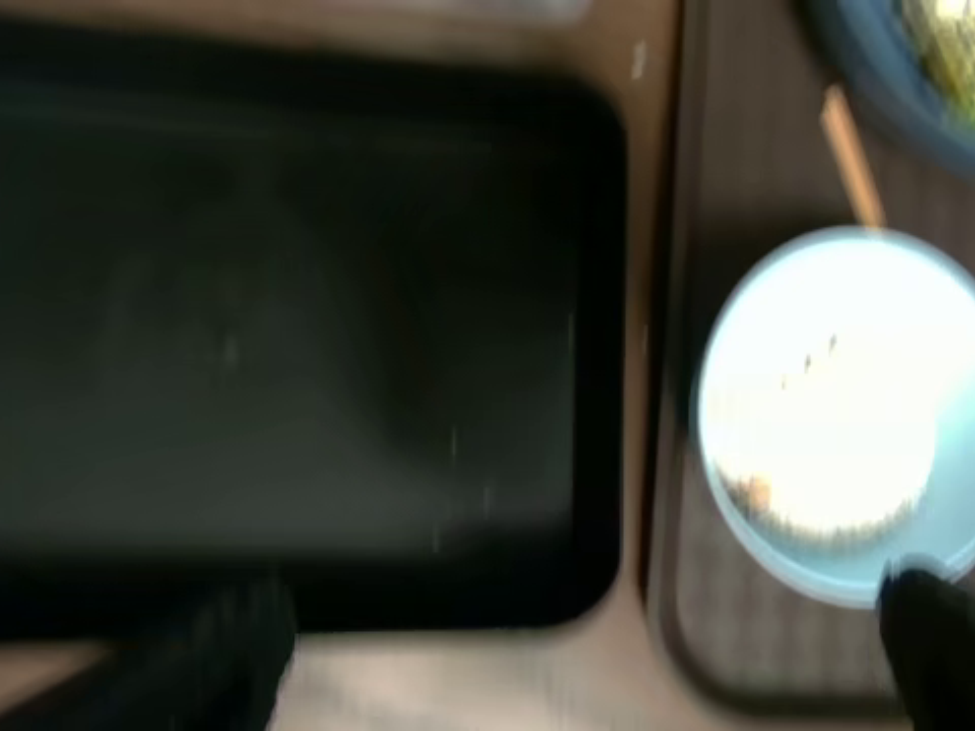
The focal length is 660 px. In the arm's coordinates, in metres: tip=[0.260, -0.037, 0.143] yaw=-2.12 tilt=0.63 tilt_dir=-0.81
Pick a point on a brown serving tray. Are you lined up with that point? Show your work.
Brown serving tray: at (776, 652)
Going straight down, the gripper lands at: (501, 518)
Offset right in the image ≈ 0.109 m
Offset up in the image ≈ -0.053 m
Image right, in the arm's axes = (cos(yaw), sin(yaw)) = (cos(-2.12), sin(-2.12)) = (-0.522, -0.853)
Image up, in the arm's axes = (-sin(yaw), cos(yaw)) = (0.853, -0.522)
Move = offset right · image right + offset up · image up = 0.109 · (-0.522, -0.853) + (-0.053) · (0.853, -0.522) = (-0.102, -0.065) m
New position = tip + move = (0.260, -0.037) + (-0.102, -0.065) = (0.158, -0.102) m
Distance to move = √((-0.102)² + (-0.065)²) = 0.121 m
Lined up (within 0.02 m)? 0.121 ≥ 0.02, so no
